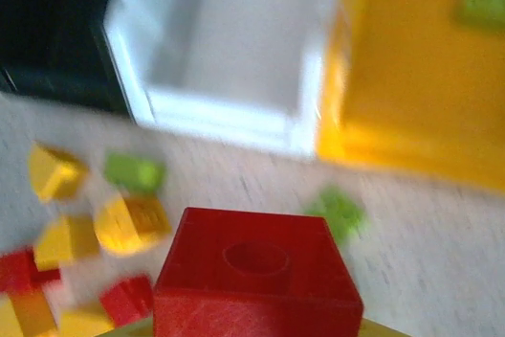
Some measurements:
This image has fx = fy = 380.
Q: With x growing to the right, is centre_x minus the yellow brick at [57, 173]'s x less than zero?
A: no
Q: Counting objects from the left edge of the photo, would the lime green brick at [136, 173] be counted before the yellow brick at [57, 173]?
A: no
